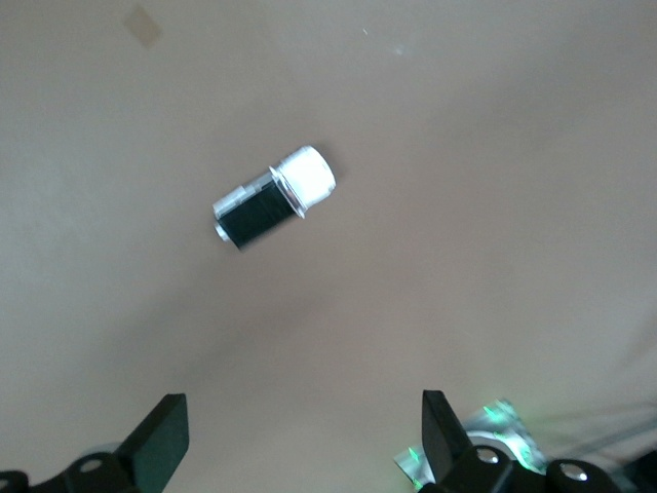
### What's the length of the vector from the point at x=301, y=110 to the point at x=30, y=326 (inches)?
Approx. 15.8 inches

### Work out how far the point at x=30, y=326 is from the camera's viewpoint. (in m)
Approx. 0.463 metres

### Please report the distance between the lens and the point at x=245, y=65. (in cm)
Approx. 39.1 centimetres

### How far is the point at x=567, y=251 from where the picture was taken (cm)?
Approx. 50.7 centimetres

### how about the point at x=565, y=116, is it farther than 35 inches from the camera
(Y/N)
N

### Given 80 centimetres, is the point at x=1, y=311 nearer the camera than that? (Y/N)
Y

